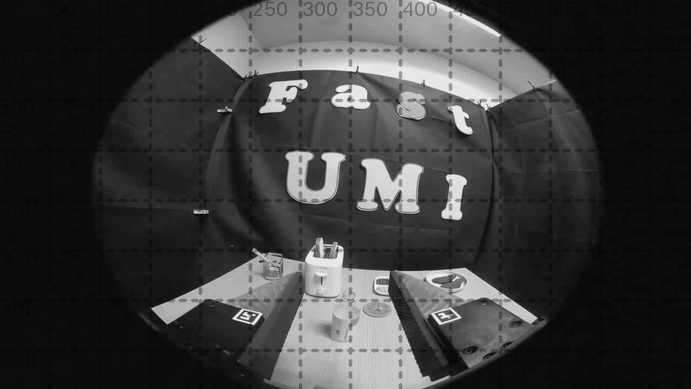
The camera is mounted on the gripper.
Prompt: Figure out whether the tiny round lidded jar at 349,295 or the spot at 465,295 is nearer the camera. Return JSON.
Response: {"estimate": "tiny round lidded jar at 349,295"}

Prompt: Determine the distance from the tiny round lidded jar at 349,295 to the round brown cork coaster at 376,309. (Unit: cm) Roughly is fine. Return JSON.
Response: {"estimate_cm": 25}

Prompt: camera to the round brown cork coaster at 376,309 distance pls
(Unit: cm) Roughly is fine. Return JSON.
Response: {"estimate_cm": 46}

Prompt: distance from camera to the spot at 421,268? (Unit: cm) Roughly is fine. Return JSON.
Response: {"estimate_cm": 92}

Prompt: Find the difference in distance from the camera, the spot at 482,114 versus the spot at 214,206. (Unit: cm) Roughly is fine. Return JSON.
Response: {"estimate_cm": 21}

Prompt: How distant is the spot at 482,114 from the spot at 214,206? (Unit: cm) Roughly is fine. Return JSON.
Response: {"estimate_cm": 213}

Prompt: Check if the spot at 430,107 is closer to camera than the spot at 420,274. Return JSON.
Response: {"estimate": false}

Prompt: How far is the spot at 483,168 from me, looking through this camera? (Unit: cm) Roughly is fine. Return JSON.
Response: {"estimate_cm": 97}

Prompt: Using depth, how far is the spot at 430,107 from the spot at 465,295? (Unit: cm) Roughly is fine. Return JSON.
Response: {"estimate_cm": 127}

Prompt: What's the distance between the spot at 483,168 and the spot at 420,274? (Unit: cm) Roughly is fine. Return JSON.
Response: {"estimate_cm": 94}

